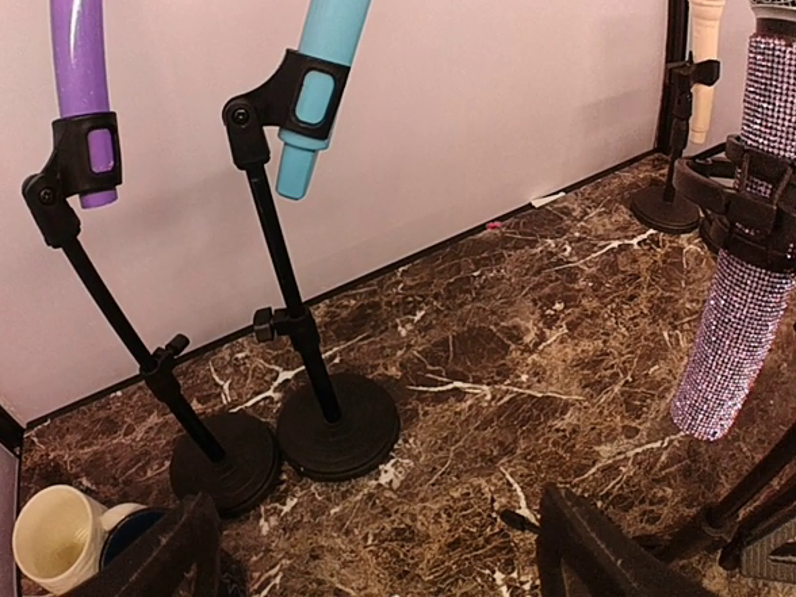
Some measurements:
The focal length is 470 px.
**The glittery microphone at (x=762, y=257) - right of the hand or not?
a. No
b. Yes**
b. Yes

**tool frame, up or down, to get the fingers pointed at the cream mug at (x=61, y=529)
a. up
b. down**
b. down

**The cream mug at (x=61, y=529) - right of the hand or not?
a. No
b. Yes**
a. No

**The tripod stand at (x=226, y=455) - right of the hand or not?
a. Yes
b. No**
b. No

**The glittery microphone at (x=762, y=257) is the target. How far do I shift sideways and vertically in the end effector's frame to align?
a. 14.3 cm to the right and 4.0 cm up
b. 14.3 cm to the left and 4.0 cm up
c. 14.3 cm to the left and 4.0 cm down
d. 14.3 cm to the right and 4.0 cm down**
a. 14.3 cm to the right and 4.0 cm up

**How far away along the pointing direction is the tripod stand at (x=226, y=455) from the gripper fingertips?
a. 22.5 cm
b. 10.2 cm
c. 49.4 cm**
a. 22.5 cm

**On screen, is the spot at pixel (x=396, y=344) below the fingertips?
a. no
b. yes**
a. no

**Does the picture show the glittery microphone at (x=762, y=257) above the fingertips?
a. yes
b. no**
a. yes

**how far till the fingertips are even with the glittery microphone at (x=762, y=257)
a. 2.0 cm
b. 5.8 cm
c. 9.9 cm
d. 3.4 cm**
b. 5.8 cm

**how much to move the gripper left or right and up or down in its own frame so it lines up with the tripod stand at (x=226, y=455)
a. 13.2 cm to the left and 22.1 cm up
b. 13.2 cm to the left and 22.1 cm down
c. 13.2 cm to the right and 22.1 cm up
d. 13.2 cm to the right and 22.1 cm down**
b. 13.2 cm to the left and 22.1 cm down

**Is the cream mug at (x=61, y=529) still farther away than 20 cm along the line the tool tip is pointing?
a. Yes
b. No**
b. No

